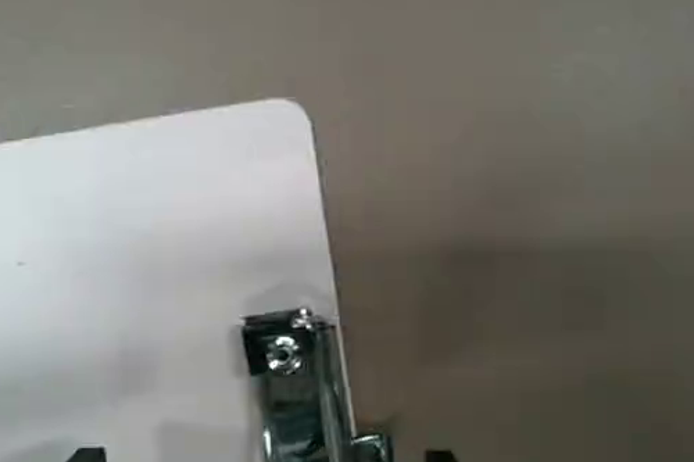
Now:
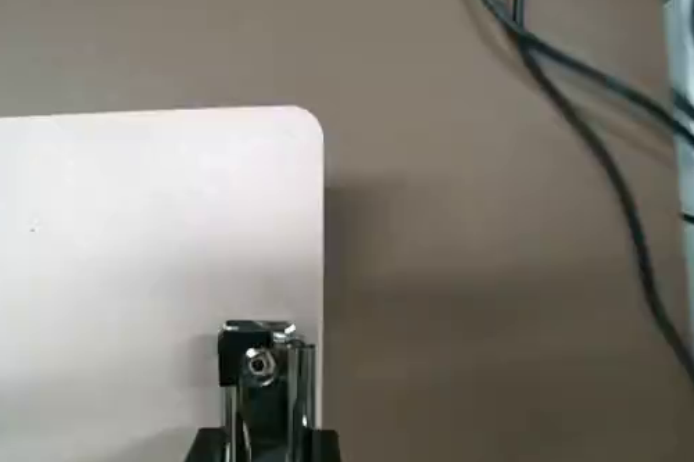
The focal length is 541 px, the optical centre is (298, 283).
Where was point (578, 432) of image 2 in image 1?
out of view
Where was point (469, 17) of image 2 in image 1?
out of view
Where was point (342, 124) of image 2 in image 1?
out of view
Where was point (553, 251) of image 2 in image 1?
out of view
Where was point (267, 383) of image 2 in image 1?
moved
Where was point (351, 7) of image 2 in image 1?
out of view
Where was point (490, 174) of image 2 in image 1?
out of view
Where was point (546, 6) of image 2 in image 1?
out of view
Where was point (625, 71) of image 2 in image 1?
out of view
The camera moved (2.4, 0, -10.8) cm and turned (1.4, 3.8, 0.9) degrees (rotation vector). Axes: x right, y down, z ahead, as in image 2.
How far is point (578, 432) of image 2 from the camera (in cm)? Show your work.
Match in image 1: out of view, so can't triangulate
Estimated depth ≈ 29.9 cm
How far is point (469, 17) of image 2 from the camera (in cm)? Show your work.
Match in image 1: out of view, so can't triangulate
Estimated depth ≈ 27.0 cm
